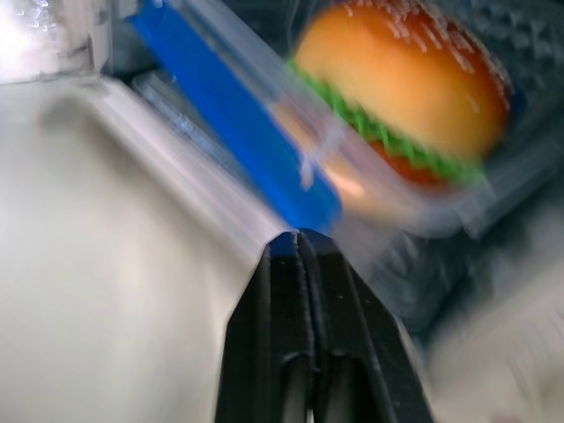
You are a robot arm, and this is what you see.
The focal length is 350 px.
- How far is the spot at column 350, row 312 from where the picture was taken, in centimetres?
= 6.3
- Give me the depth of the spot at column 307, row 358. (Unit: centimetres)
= 5.6
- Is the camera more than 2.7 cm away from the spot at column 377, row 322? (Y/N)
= Y
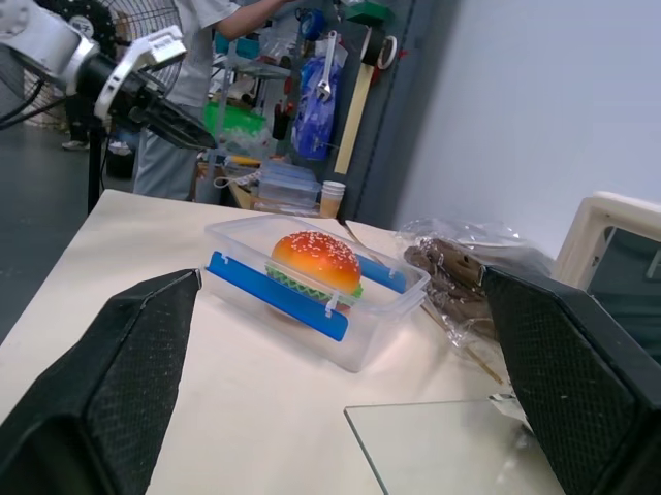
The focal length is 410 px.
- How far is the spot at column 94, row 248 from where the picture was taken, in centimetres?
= 44.4
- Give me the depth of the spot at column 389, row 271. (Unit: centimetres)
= 45.4
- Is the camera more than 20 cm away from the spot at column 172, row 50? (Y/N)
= Y
